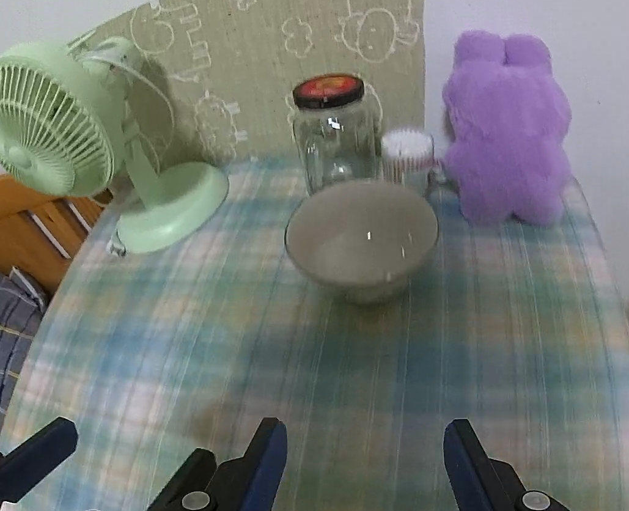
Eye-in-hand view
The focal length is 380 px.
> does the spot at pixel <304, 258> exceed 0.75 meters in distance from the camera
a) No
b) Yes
a)
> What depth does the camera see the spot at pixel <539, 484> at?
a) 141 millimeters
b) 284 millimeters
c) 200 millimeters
c)
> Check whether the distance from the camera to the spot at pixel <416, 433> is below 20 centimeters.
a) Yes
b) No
b)
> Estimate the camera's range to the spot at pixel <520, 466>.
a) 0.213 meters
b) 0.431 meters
a)
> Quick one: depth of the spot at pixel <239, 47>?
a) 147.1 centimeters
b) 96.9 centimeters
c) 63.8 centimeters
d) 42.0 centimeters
d)
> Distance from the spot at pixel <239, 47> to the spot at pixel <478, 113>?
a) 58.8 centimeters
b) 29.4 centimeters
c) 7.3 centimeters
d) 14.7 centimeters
b)
